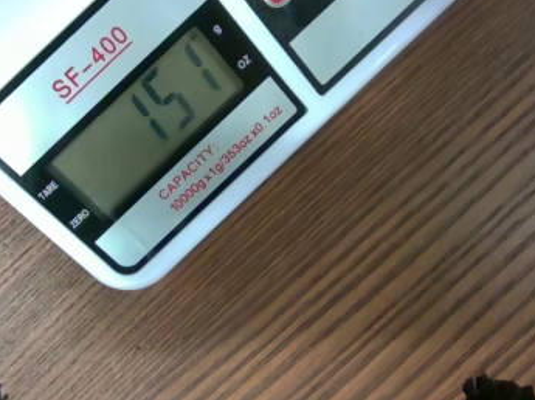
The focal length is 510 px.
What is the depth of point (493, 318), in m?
0.177
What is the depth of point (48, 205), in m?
0.129
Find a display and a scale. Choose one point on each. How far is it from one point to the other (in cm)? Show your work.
Display: pixel (179, 92), depth ≈ 12.9 cm
Scale: pixel (124, 72), depth ≈ 12.5 cm
Offset across the image ≈ 1.4 cm
Depth offset = 12.9 - 12.5 = 0.4 cm
Straight-line distance = sqrt(offset across the image^2 + depth offset^2) = sqrt(1.4^2 + 0.4^2) = 1.5 cm
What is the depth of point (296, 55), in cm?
13.4
